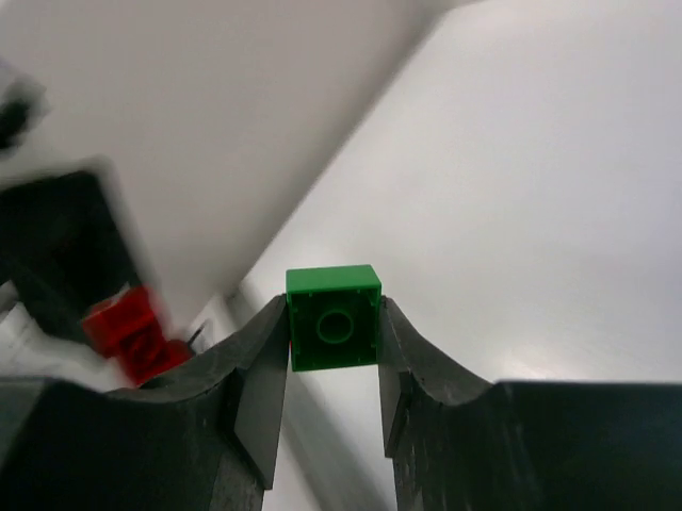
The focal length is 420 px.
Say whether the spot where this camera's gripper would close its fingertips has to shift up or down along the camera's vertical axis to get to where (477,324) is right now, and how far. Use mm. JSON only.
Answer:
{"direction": "down", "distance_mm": 51}

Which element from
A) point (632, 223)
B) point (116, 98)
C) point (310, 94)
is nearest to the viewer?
point (632, 223)

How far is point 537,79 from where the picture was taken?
0.53 meters

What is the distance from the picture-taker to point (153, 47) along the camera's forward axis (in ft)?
2.35

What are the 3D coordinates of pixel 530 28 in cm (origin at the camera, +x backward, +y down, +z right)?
(-59.9, -32.5, 26.0)

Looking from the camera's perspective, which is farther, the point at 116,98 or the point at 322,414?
the point at 116,98

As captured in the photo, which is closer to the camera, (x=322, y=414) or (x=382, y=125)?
(x=322, y=414)

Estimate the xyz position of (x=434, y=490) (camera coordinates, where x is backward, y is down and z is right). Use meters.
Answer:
(-0.062, 0.036, 0.013)

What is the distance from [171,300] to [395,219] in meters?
0.52

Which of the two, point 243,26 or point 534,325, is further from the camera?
point 243,26

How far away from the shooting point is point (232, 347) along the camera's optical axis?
95mm

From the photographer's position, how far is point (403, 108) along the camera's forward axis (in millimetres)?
740

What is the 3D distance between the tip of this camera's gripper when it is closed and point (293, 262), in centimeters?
58.7

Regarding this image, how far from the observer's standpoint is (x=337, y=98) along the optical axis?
88.6cm

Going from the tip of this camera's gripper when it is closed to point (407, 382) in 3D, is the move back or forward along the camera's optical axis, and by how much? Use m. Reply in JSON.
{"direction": "back", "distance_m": 0.074}

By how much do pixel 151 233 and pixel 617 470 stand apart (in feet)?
2.84

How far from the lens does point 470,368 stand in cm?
38.9

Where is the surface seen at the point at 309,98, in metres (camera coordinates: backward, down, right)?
(-0.860, -0.318, -0.084)

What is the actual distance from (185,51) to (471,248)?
2.034 feet

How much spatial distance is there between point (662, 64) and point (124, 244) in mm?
517

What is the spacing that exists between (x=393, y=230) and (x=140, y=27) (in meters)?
0.56

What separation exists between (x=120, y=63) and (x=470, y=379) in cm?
82.3

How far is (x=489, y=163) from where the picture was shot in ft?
1.68

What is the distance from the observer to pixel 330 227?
70.0 cm

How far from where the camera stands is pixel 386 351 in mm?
111

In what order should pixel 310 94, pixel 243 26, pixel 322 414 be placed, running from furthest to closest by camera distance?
1. pixel 310 94
2. pixel 243 26
3. pixel 322 414

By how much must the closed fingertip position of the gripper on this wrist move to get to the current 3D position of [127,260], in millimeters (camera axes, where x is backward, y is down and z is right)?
(-141, -14, -150)
